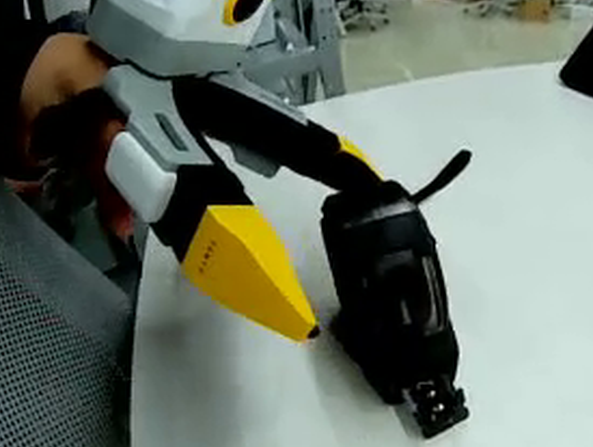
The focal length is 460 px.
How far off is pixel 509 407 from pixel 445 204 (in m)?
0.173

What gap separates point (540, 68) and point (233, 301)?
57.5 centimetres

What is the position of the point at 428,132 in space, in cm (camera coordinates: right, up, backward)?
(12.4, 8.9, -42.6)

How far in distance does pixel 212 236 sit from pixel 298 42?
3.679 ft

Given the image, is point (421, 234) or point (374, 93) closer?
point (421, 234)

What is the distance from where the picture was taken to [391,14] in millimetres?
3980

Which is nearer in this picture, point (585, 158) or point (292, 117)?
point (292, 117)

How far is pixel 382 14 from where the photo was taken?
12.941ft

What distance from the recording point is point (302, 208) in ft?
1.204

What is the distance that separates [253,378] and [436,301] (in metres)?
0.115

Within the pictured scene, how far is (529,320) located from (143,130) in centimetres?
21.0

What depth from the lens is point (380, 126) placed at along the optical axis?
460 mm

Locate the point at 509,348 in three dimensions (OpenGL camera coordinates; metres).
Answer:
(0.108, -0.066, -0.211)

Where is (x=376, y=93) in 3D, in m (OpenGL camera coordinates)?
(0.091, 0.159, -0.542)

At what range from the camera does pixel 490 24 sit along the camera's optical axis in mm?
3302

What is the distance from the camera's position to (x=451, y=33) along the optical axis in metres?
3.224

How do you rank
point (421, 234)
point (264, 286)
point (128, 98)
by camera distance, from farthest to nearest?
point (421, 234), point (128, 98), point (264, 286)

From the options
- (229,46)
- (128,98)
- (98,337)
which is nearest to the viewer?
(128,98)

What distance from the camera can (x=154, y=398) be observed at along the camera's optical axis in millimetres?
250

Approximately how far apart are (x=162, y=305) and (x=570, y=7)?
4231mm

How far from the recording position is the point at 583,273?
23.5 centimetres

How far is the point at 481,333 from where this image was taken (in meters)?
0.224

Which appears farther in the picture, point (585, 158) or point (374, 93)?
point (374, 93)
